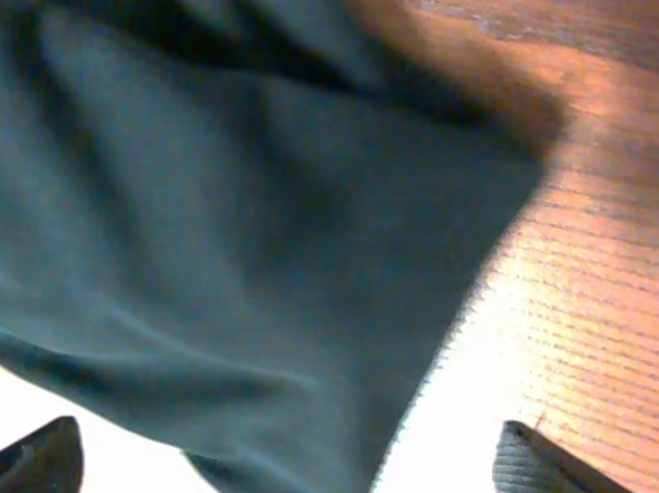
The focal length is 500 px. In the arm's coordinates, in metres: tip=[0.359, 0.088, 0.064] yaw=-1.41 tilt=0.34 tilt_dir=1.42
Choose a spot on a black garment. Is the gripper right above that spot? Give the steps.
Black garment: pixel (158, 195)
Where the gripper would land: (357, 328)
Error right in the image ≈ -0.063 m
Error up in the image ≈ 0.038 m
Image right, in the arm's axes = (cos(yaw), sin(yaw)) = (cos(-1.41), sin(-1.41)) = (0.160, -0.987)
Image up, in the arm's axes = (-sin(yaw), cos(yaw)) = (0.987, 0.160)
Move = error right · image right + error up · image up = -0.063 · (0.160, -0.987) + 0.038 · (0.987, 0.160) = (0.027, 0.068) m
Target = tip + move = (0.359, 0.088) + (0.027, 0.068) = (0.386, 0.156) m
Length of the move = √(0.027² + 0.068²) = 0.073 m
Lined up (within 0.02 m)? 0.073 ≥ 0.02, so no
